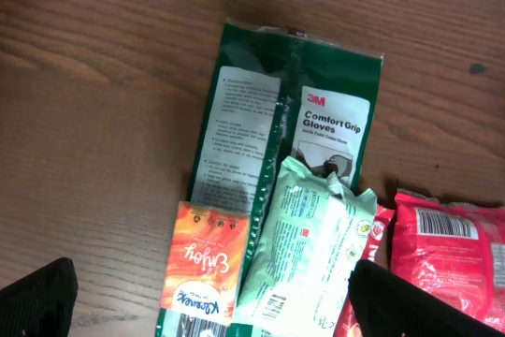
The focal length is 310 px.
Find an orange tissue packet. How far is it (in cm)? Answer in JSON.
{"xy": [203, 274], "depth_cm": 20.3}
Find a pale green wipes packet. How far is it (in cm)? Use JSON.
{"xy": [319, 219], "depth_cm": 21.5}
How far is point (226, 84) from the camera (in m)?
0.251
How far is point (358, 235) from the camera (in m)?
0.217
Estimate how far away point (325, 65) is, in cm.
25.5
